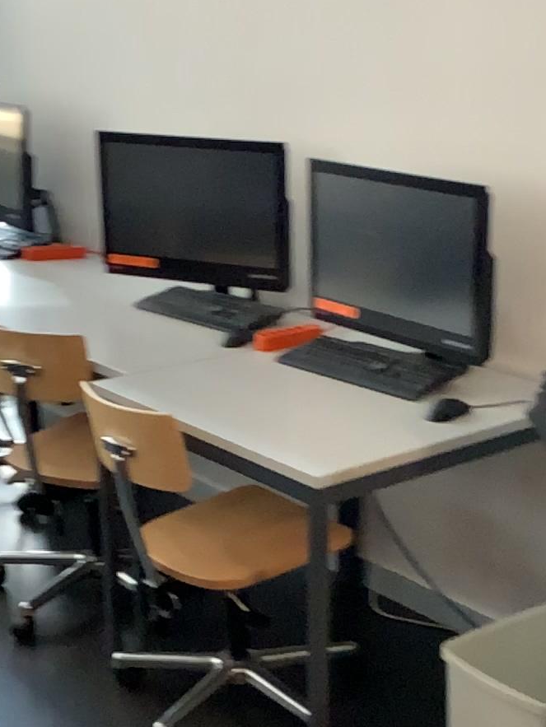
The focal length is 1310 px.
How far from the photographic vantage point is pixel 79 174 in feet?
14.7

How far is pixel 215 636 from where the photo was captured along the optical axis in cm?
316

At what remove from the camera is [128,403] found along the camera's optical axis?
286cm

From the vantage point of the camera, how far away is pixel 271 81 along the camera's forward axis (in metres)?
3.61

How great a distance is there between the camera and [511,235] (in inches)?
117

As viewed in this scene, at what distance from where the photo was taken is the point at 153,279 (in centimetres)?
391

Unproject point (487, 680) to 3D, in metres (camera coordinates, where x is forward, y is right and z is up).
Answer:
(2.53, 0.42, -0.63)

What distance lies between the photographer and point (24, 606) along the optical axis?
11.3 feet

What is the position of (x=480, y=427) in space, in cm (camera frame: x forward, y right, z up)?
(262, 42, -13)

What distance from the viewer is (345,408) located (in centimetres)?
279

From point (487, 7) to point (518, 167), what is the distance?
36 cm

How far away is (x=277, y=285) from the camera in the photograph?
363 cm

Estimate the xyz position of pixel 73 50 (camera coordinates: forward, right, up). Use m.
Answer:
(4.42, -0.65, 1.02)
